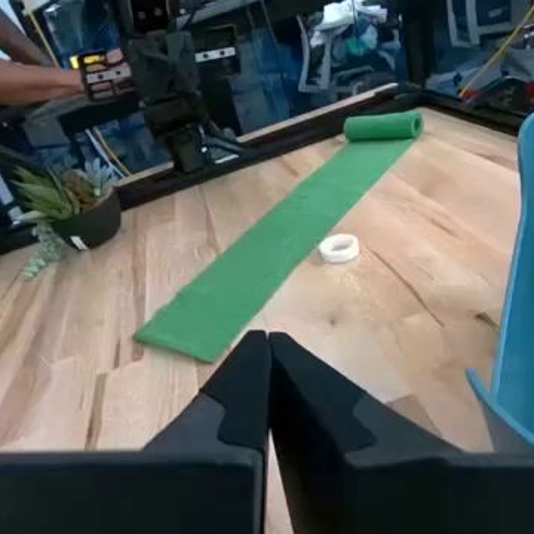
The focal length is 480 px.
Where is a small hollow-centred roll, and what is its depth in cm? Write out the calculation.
Location: (387, 126)
Edges: (344, 129), (421, 124)
Size in pixels = sqrt((421 - 344)^2 + (129 - 124)^2) = 77 px
Actual size ≈ 10.3 cm
Distance = focal length * actual size / size in pixels = 480 * 10.3 / 77 = 64.2 cm
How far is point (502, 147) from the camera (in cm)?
52.9
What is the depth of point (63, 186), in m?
0.613
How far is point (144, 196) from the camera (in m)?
0.749
